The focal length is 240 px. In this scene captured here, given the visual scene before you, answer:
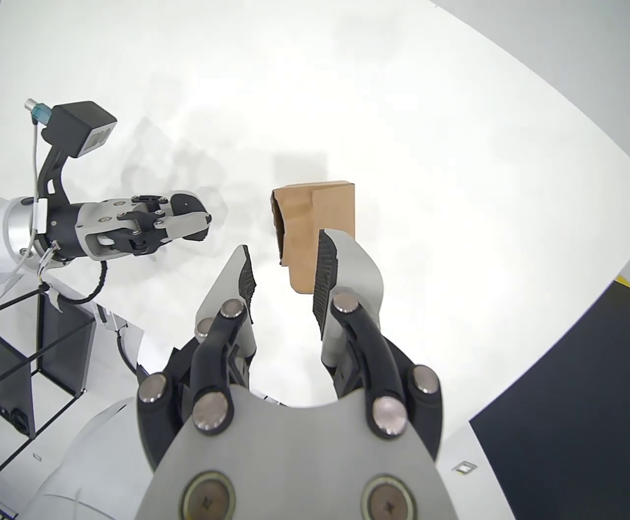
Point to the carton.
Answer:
[315, 211]

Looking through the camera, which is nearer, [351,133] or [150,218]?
[150,218]

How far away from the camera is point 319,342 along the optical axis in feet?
1.266

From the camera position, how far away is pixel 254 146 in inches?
11.96

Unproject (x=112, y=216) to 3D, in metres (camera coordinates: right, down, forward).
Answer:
(-0.193, -0.038, 0.232)

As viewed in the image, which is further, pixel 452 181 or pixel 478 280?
pixel 478 280

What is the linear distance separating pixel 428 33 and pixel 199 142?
0.304 m

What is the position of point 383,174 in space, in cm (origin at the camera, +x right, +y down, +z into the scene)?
(9.9, -10.1, 29.4)

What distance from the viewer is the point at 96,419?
0.401 meters

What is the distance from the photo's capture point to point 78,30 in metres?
0.273

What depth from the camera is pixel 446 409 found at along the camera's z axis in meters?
0.396

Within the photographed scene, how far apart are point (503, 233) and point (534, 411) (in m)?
0.871

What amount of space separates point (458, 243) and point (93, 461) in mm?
605

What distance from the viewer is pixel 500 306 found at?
12.83 inches

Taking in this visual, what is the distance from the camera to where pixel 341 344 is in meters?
0.081

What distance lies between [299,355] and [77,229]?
339 mm

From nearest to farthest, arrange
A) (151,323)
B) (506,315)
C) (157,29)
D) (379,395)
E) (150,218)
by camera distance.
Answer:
1. (379,395)
2. (150,218)
3. (157,29)
4. (506,315)
5. (151,323)

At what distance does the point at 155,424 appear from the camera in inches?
2.40
